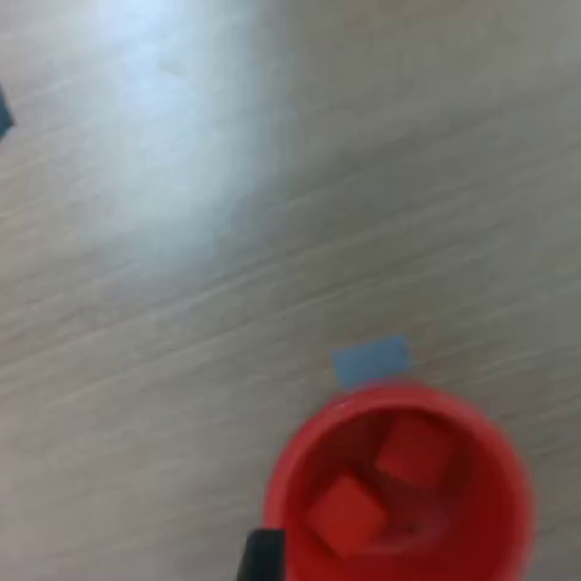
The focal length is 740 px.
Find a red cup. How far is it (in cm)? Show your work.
Position in the image: (506, 483)
Edge pixels: (270, 480), (525, 480)
Apparent size = 525 − 270 = 255 px
Physical size ≈ 9.0 cm
Distance = focal length × physical size / apparent size = 740 × 9.0 / 255 = 26.1 cm
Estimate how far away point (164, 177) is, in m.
0.323
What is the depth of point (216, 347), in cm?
33.0
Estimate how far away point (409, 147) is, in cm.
32.2
